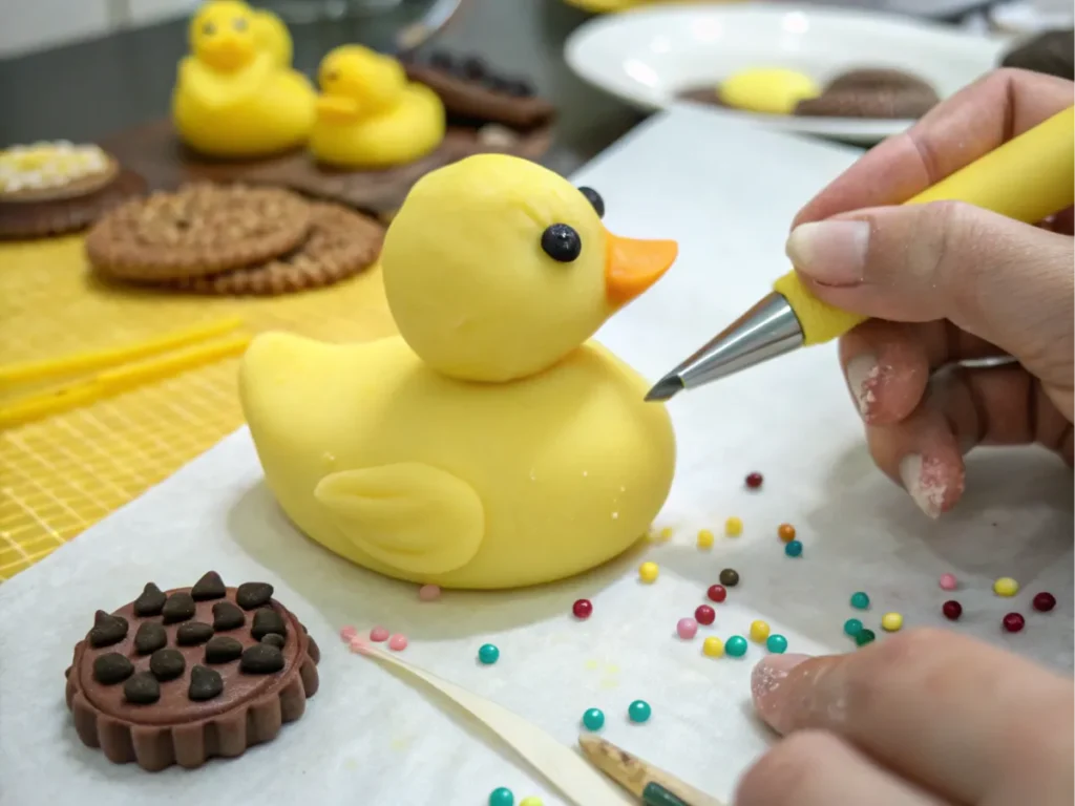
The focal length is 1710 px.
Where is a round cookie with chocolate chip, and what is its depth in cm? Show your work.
Position in the image: (191, 674)
Opposite edges: (67, 702), (316, 643)
Size in the image = √((316 - 67)² + (702 - 643)²) = 256 px
Physical size ≈ 4.1 cm
Distance from the camera = focal length · physical size / size in the image = 1710 · 4.1 / 256 = 27.4 cm
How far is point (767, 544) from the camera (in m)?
0.327
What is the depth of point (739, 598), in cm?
31.1
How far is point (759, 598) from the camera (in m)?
0.311
